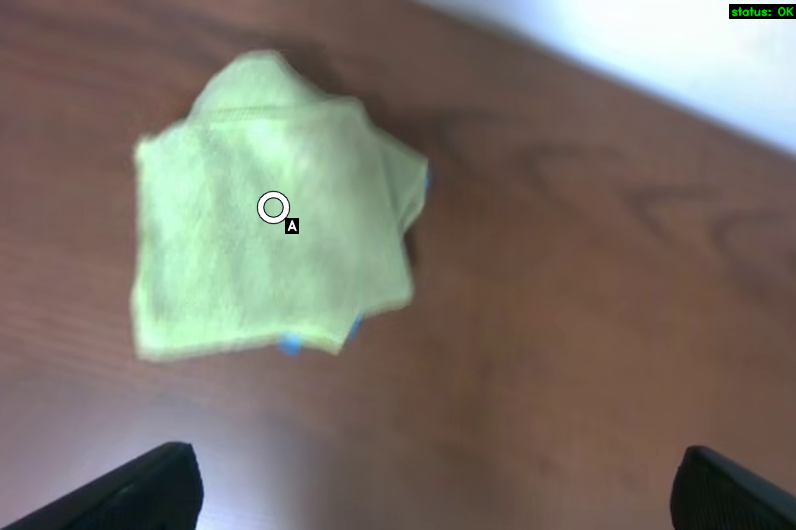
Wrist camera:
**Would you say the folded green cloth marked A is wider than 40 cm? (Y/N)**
N.

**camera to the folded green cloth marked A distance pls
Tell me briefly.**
It's 31.0 cm away.

